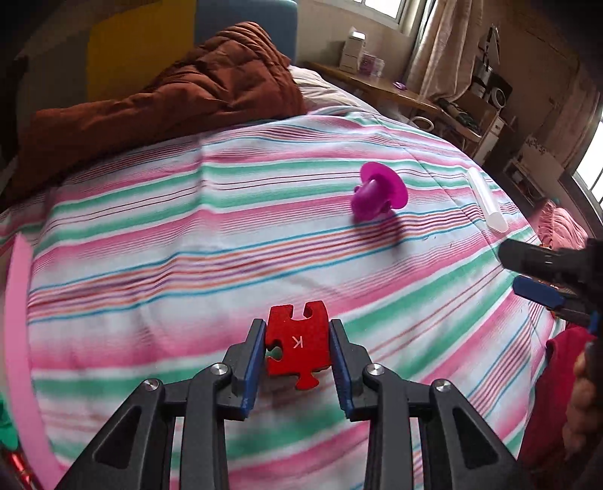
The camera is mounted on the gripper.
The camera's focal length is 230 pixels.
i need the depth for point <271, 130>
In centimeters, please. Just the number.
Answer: 26.1
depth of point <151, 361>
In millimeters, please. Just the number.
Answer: 108
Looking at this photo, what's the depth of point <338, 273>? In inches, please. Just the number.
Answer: 6.8
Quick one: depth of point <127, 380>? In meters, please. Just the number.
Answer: 0.096
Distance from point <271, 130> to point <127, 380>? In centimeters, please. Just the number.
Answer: 29.7
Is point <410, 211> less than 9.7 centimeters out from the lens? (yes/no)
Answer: no
